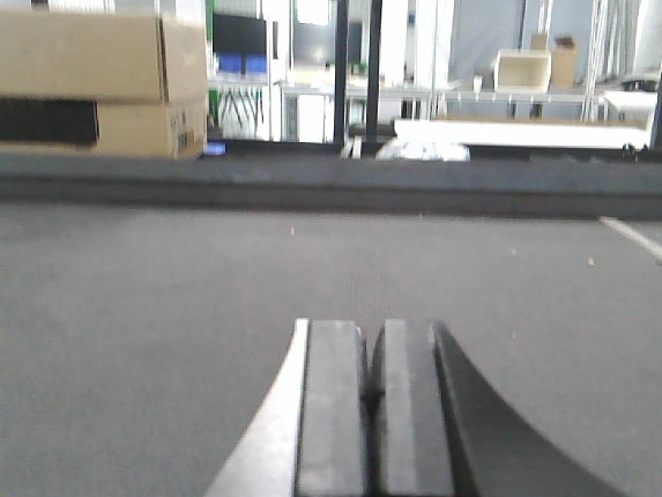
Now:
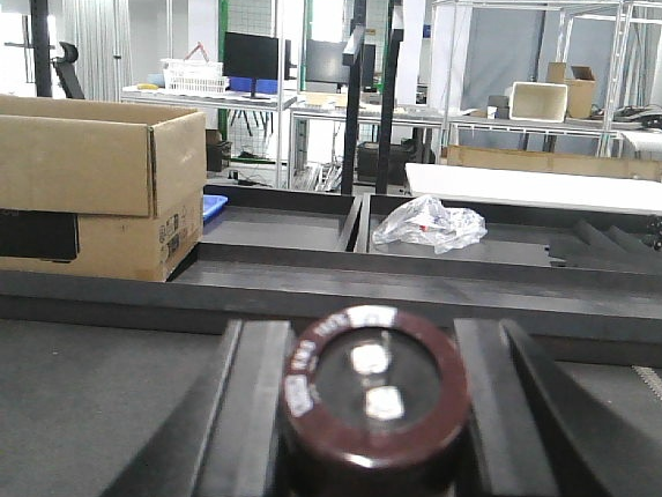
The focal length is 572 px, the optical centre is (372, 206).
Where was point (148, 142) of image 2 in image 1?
[158, 30]
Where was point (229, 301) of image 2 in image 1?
[237, 173]
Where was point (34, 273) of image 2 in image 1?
[60, 153]
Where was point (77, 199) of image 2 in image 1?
[96, 84]
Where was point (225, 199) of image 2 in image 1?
[224, 146]
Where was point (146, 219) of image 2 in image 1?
[158, 105]
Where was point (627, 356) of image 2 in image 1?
[594, 209]
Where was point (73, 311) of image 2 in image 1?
[97, 188]
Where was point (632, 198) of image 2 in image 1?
[611, 138]
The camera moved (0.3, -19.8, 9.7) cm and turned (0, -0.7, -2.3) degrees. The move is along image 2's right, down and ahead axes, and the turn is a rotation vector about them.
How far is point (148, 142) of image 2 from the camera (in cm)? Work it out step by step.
In image 1: (158, 30)
Lens distortion: small
Corrected for the turn = (158, 30) rotated by (0, 0.7, 2.3) degrees = (173, 23)
Disparity in y = 23 - 142 = -119 px
Pixels from centre = 23 - 206 = -183 px
Depth = (focal length * move down - pixels from centre * move ahead) / disparity = (572 * (-19.8) - (-183) * 9.7) / (-119) = (-11325.6 - (-1775.1)) / (-119) = -9550.5 / (-119) = 80.3 cm
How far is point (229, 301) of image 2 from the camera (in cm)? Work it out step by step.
In image 1: (237, 173)
Lens distortion: small
Corrected for the turn = (237, 173) rotated by (0, 0.7, 2.3) degrees = (246, 168)
Disparity in y = 168 - 301 = -133 px
Pixels from centre = 168 - 206 = -38 px
Depth = (focal length * move down - pixels from centre * move ahead) / disparity = (572 * (-19.8) - (-38) * 9.7) / (-133) = (-11325.6 - (-368.6)) / (-133) = -10957 / (-133) = 82.4 cm
